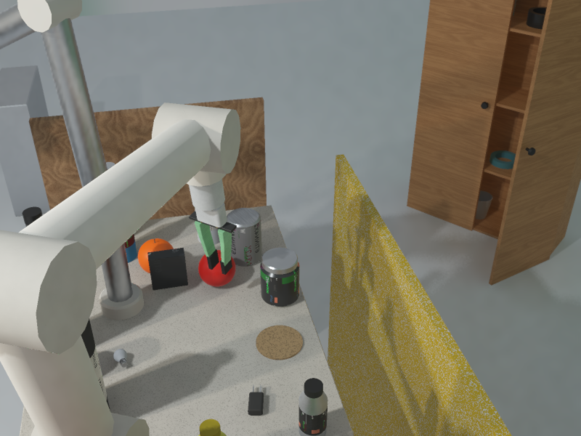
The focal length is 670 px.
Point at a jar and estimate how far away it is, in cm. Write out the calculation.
Pixel: (279, 277)
Edge pixels: (279, 248), (279, 306)
Size in the image = 306 − 248 = 58 px
Actual size ≈ 11.6 cm
Distance = focal length × actual size ÷ size in the image = 670 × 11.6 ÷ 58 = 134.0 cm
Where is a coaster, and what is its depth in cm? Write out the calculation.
Pixel: (279, 342)
Edge pixels: (256, 342), (302, 342)
Size in the image = 302 − 256 = 46 px
Actual size ≈ 8.8 cm
Distance = focal length × actual size ÷ size in the image = 670 × 8.8 ÷ 46 = 128.2 cm
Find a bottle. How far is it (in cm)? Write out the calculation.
Pixel: (313, 409)
Edge pixels: (298, 406), (327, 406)
Size in the image = 327 − 298 = 29 px
Actual size ≈ 4.4 cm
Distance = focal length × actual size ÷ size in the image = 670 × 4.4 ÷ 29 = 101.7 cm
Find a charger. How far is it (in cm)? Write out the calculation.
Pixel: (256, 402)
Edge pixels: (255, 392), (255, 415)
Size in the image = 415 − 392 = 23 px
Actual size ≈ 4.0 cm
Distance = focal length × actual size ÷ size in the image = 670 × 4.0 ÷ 23 = 116.5 cm
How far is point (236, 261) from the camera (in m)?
1.450
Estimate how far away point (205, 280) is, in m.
1.371
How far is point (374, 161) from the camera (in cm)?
329.3
